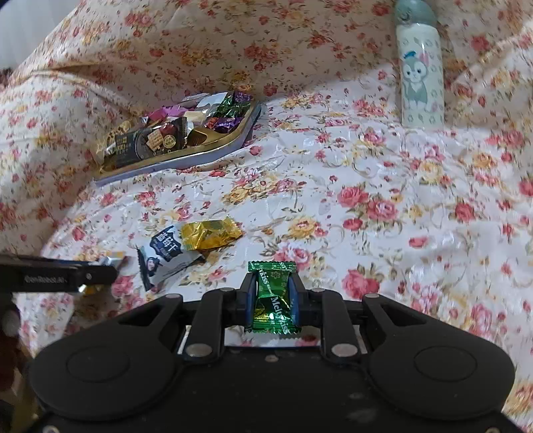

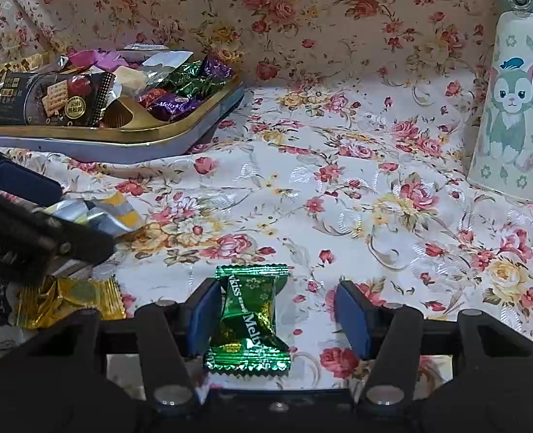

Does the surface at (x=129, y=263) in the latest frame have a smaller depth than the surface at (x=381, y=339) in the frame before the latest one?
Nope
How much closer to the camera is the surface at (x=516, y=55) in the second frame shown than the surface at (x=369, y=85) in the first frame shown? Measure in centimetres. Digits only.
13.9
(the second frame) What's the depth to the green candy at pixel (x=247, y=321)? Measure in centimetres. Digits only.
13.1
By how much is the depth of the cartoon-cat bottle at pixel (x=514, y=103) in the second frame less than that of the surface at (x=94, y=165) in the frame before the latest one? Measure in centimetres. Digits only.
20.0
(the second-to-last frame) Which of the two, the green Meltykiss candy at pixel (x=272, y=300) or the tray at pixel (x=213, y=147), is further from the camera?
tray
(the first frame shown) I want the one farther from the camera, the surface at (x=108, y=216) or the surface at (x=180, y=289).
surface at (x=108, y=216)
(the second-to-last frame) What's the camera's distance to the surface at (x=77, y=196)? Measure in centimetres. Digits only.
38.4
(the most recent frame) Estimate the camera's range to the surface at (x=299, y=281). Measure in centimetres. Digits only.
17.6
